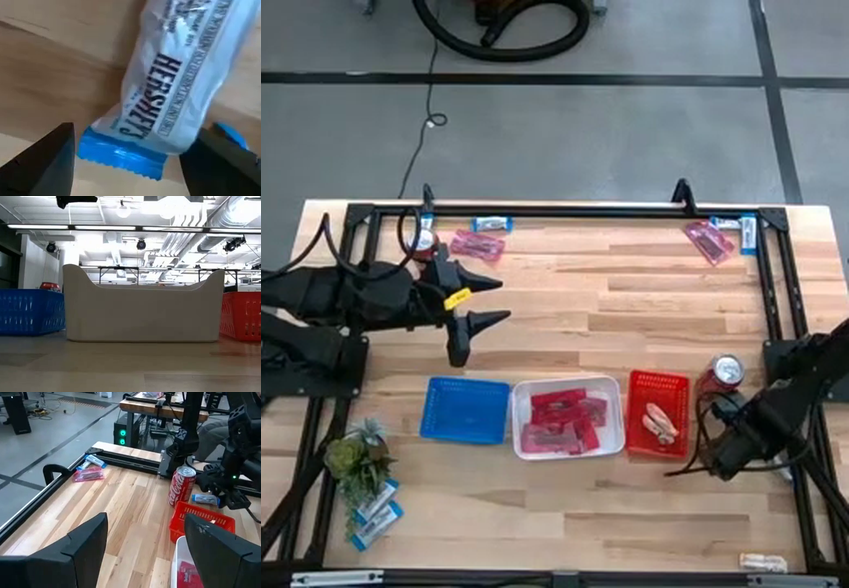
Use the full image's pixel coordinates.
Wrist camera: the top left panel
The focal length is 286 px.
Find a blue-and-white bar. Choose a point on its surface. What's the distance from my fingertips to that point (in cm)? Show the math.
Where the fingertips would meet: at (131, 134), depth ≈ 10.9 cm
Blue-and-white bar: at (191, 41), depth ≈ 7.7 cm
Ahead = object depth − fingertip depth = 7.7 − 10.9 = -3.2 cm
Right of the fingertips ≈ 1.3 cm
Down from the fingertips ≈ -3.0 cm
Distance = √(ahead² + right² + down²) = √((-3.2)² + 1.3² + (-3.0)²) = 4.6 cm
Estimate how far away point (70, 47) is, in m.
0.10
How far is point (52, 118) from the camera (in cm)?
11.1
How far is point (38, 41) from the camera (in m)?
0.10
